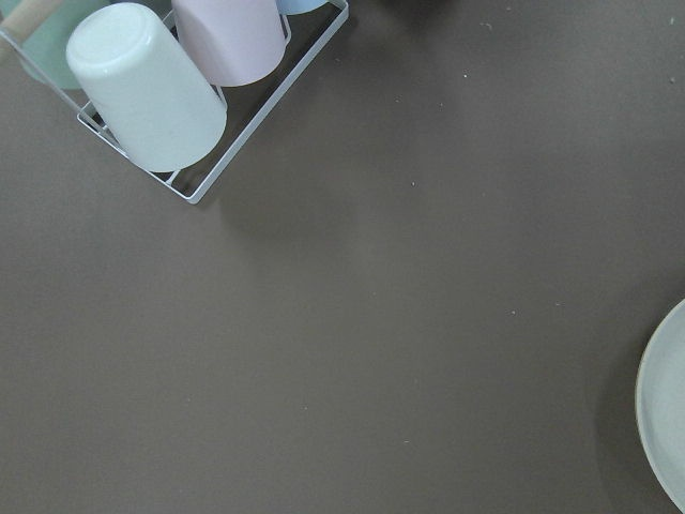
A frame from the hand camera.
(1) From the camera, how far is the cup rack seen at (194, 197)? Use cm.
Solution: roughly 42.2 cm
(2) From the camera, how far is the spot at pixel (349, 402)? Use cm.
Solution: roughly 39.2 cm
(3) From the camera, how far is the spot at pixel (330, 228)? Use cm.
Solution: roughly 42.0 cm
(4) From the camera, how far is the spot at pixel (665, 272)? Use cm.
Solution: roughly 40.2 cm
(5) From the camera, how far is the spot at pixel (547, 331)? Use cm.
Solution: roughly 39.6 cm
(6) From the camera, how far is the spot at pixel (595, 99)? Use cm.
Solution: roughly 43.3 cm
